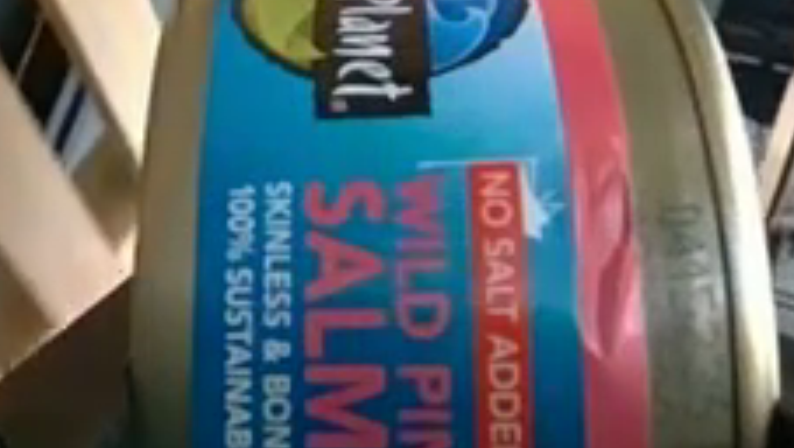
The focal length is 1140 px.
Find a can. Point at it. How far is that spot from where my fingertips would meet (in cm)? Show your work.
Where the fingertips would meet: pixel (394, 341), depth ~ 10.9 cm
Can: pixel (449, 358), depth ~ 7.3 cm
Ahead = object depth - fingertip depth = 7.3 - 10.9 = -3.6 cm
Right of the fingertips ~ 0.0 cm
Down from the fingertips ~ -0.5 cm
Straight-line distance = sqrt(ahead**2 + right**2 + down**2) = sqrt((-3.6)**2 + 0.0**2 + (-0.5)**2) = 3.6 cm
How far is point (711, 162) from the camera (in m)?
0.079
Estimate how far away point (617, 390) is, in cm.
7.3
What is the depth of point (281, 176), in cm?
8.0
